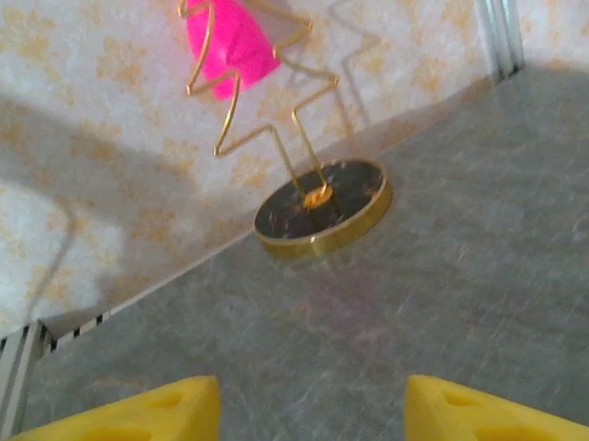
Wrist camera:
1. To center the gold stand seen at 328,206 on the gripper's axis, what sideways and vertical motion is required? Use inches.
Right by 0.7 inches, down by 5.1 inches.
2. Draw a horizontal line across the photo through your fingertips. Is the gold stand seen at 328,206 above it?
Yes.
